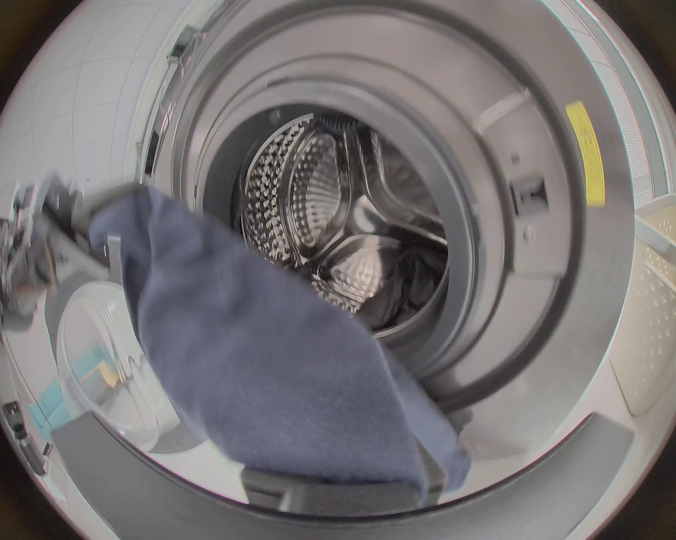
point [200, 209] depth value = 0.188 m
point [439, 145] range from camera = 0.078 m
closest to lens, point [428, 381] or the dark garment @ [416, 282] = point [428, 381]
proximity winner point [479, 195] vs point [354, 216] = point [479, 195]
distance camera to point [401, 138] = 0.084 m
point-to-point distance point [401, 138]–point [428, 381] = 0.203 m
